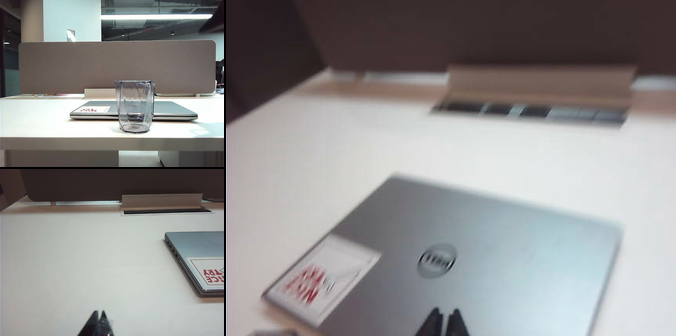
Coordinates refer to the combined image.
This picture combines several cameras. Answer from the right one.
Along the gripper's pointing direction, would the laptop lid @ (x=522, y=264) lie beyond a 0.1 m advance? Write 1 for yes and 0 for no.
1
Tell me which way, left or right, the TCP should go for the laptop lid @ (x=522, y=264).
right
